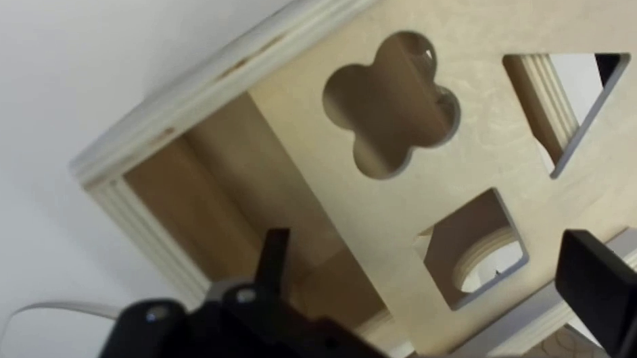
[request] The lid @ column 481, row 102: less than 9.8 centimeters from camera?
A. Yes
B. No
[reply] B
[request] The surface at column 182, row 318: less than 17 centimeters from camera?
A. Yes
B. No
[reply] A
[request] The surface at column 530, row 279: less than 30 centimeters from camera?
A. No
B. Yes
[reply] B
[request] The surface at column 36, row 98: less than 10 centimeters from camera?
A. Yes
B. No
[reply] B
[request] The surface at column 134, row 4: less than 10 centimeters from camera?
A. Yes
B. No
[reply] B
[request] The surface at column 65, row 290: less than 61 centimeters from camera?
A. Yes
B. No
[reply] A
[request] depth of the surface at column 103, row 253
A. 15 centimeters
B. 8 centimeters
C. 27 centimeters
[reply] C
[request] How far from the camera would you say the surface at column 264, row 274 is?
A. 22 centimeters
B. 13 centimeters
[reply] B
